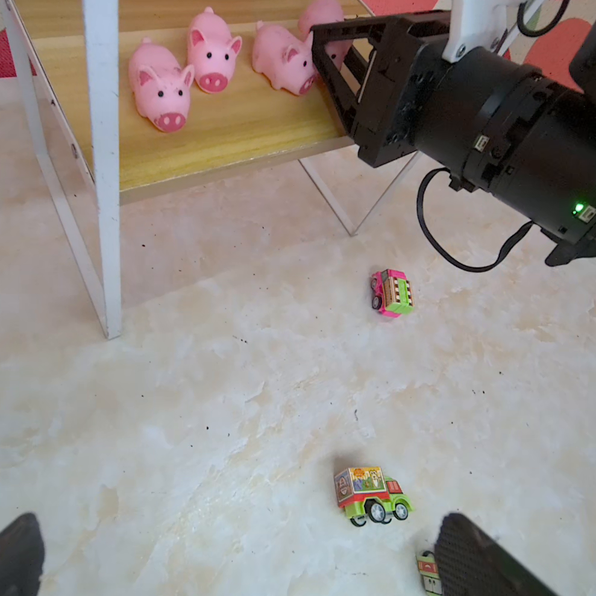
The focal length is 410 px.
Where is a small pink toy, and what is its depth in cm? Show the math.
Location: (160, 81)
Opposite edges: (142, 115), (176, 60)
Apparent span = sqrt((176 - 142)**2 + (115 - 60)**2) = 65 px
Physical span ~ 3.5 cm
Depth = focal length * physical span / apparent span = 410 * 3.5 / 65 = 22.1 cm
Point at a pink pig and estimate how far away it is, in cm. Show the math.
Location: (280, 53)
Opposite edges: (253, 51), (313, 66)
Apparent span = sqrt((313 - 253)**2 + (66 - 51)**2) = 62 px
Physical span ~ 4.2 cm
Depth = focal length * physical span / apparent span = 410 * 4.2 / 62 = 27.8 cm
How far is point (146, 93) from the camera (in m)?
0.223
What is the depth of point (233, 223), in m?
0.430
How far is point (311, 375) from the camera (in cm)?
37.0
